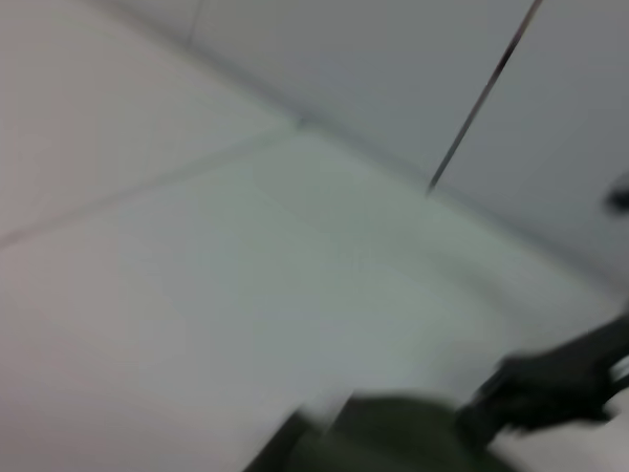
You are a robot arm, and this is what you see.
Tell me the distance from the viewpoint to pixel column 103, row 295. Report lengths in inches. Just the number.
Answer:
16.2
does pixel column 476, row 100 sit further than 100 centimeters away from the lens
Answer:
no
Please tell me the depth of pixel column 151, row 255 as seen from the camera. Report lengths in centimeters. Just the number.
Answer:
46.3
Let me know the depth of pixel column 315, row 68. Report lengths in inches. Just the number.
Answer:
29.9
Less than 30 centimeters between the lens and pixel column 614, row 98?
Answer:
no
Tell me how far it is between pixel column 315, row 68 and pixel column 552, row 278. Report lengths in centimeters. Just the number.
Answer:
36.2
